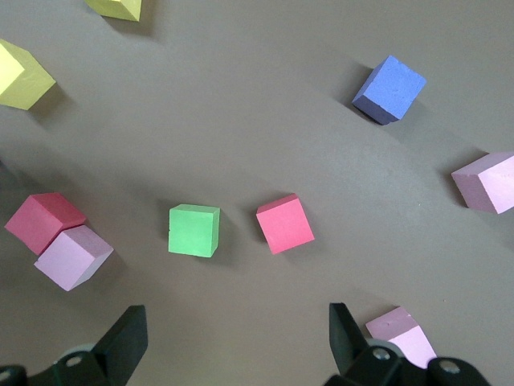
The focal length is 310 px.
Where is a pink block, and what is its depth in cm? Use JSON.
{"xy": [283, 220], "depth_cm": 40.8}
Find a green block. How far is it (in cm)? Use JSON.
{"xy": [193, 223], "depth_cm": 41.1}
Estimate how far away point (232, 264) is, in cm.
47.6
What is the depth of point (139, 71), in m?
0.457
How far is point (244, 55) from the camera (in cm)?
44.9
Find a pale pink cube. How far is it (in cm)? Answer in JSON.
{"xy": [484, 182], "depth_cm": 39.2}
